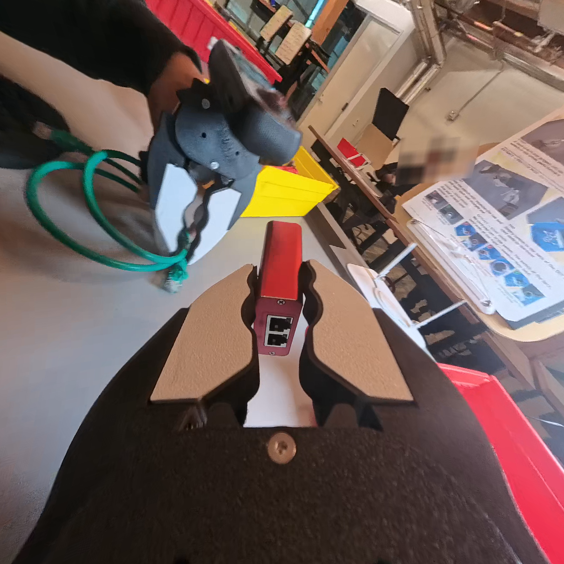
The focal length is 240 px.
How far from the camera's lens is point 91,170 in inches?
7.38

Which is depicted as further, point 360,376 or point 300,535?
point 360,376

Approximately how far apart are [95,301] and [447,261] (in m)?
0.50

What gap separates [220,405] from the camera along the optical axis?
0.198ft

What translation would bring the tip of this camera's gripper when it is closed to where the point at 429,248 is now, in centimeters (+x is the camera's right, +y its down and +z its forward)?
(28.2, -5.5, 30.7)

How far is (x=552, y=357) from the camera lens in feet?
5.93

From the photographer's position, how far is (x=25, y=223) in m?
0.18

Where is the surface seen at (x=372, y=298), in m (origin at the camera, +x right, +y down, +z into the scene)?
(0.200, 0.037, 0.523)

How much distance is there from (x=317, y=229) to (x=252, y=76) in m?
0.46

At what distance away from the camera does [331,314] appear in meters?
0.09

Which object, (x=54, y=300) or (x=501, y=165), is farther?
(x=501, y=165)

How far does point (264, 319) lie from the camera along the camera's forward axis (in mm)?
119

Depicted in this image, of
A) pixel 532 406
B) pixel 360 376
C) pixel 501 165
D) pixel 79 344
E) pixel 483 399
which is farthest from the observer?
pixel 532 406

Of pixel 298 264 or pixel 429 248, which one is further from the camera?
pixel 429 248

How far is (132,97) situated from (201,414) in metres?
0.55

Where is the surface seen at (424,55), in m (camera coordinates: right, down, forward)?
(2.472, -3.925, 4.093)

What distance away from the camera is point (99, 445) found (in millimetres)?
53

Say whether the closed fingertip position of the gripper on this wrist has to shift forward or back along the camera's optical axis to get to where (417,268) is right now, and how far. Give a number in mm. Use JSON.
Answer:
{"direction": "forward", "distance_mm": 1487}

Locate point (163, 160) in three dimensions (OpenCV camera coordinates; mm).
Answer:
(-93, -96, 186)

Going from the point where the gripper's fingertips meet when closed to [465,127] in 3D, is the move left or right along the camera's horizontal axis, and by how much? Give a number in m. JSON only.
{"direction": "right", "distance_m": 2.957}

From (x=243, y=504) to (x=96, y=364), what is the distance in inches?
6.49

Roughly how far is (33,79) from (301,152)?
0.44 m

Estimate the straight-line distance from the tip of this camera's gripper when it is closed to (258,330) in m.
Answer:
0.04

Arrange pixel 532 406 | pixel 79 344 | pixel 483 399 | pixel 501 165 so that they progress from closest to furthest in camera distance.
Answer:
pixel 79 344
pixel 483 399
pixel 501 165
pixel 532 406

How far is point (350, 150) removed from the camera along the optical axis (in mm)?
2358

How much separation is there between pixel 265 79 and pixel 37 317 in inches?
8.34

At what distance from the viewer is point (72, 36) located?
199mm
